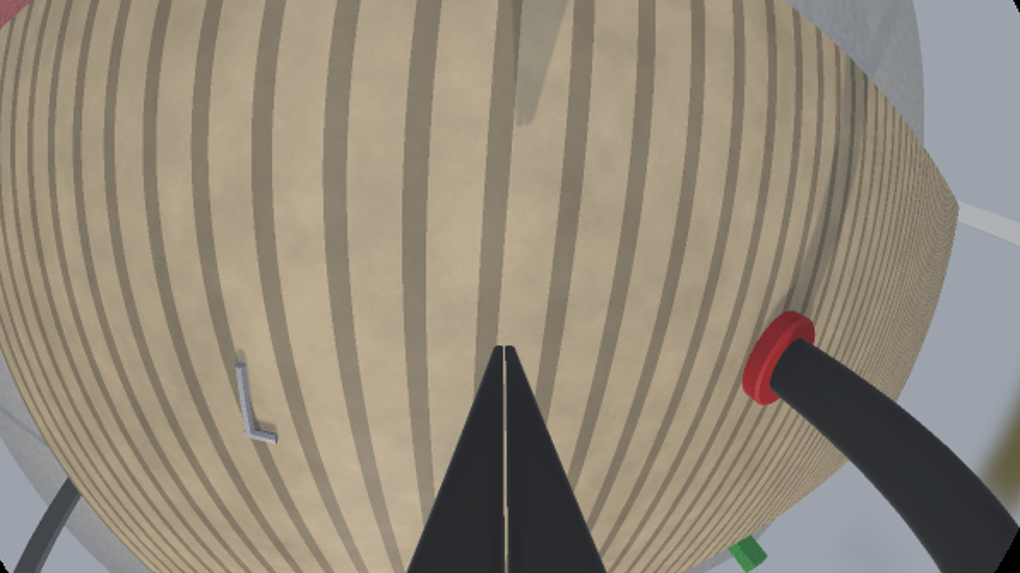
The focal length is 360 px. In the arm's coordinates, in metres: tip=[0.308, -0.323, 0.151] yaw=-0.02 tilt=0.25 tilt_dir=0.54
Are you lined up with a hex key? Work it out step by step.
Hex key: pixel (249, 409)
Spot straight below the gripper: (480, 293)
Offset right in the picture ≈ -0.145 m
Offset up in the picture ≈ -0.063 m
Picture right, in the arm's axes = (cos(yaw), sin(yaw)) = (cos(-0.02), sin(-0.02)) = (1.000, -0.020)
Picture up, in the arm's axes = (-sin(yaw), cos(yaw)) = (0.020, 1.000)
Move = offset right · picture right + offset up · picture up = -0.145 · (1.000, -0.020) + (-0.063) · (0.020, 1.000) = (-0.146, -0.060) m
Target = tip + move = (0.308, -0.323) + (-0.146, -0.060) = (0.162, -0.383) m
Distance to move = √((-0.146)² + (-0.060)²) = 0.158 m
Lined up (within 0.02 m)? 0.158 ≥ 0.02, so no
